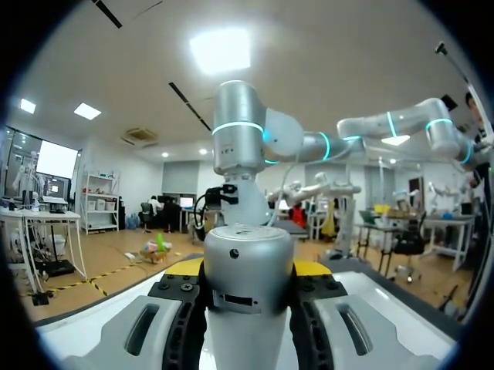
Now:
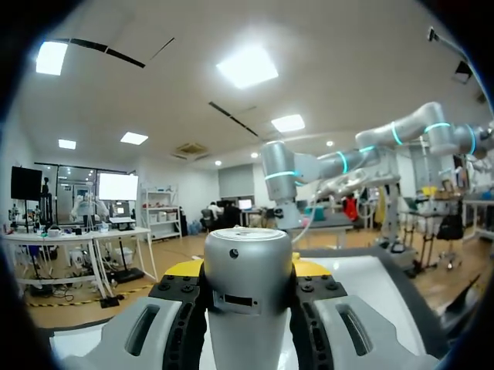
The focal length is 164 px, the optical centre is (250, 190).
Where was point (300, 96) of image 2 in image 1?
[266, 95]
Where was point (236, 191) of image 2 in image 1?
[179, 188]
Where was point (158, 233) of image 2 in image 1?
[95, 223]
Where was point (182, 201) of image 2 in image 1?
[123, 191]
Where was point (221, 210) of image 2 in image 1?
[161, 205]
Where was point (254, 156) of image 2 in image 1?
[203, 152]
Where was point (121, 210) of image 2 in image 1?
[55, 189]
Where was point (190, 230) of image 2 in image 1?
[127, 224]
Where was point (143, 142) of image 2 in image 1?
[95, 118]
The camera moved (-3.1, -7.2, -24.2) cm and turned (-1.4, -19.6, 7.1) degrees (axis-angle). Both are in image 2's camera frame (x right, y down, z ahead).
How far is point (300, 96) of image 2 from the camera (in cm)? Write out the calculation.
In image 1: (266, 95)
Lens distortion: too large to triangulate
Estimated depth ≈ 227.2 cm
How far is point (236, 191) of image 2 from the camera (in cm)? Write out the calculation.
In image 1: (179, 188)
Lens distortion: too large to triangulate
Estimated depth ≈ 562.3 cm
